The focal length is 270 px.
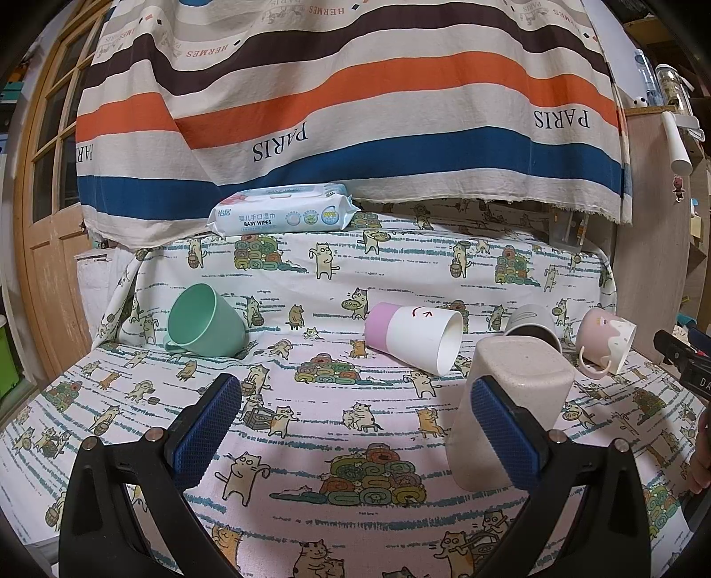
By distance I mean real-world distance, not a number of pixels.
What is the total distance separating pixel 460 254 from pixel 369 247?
0.14 meters

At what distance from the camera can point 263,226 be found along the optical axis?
0.35m

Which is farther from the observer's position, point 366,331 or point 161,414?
point 366,331

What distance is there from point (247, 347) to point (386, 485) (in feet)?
0.92

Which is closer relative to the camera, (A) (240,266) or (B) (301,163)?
(A) (240,266)

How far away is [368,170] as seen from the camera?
1.325 ft

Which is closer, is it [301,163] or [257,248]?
[257,248]

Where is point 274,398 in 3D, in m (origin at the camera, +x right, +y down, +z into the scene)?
(-0.083, 0.105, 0.262)

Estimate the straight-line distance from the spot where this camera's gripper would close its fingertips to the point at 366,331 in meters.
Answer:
0.21

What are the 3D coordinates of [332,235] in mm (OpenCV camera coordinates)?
(-29, -84, 367)

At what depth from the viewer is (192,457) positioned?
2.52 inches

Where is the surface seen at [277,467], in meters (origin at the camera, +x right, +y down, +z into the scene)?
(-0.059, 0.133, 0.178)

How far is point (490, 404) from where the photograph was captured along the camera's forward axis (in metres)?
0.09

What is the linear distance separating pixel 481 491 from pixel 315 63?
0.60 metres

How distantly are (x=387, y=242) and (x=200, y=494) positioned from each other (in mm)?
360

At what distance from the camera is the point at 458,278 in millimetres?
385

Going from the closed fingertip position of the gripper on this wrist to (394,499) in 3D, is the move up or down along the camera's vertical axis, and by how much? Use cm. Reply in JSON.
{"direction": "down", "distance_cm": 10.8}

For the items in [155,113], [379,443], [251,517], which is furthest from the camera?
[155,113]

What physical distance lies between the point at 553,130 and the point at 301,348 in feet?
1.86

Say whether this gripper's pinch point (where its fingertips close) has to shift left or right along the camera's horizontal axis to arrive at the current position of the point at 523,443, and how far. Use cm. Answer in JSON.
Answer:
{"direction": "right", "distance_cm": 5.3}

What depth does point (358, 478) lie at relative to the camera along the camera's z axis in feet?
0.57

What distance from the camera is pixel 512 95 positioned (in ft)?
0.92

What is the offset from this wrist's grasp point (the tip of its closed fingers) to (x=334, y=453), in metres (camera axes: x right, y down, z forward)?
(-0.016, 0.093, 0.066)

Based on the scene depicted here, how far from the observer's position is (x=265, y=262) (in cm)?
37.2

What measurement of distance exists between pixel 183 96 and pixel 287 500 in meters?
0.56

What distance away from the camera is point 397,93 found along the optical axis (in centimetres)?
33.2

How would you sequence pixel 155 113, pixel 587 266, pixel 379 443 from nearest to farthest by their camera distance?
pixel 379 443
pixel 155 113
pixel 587 266
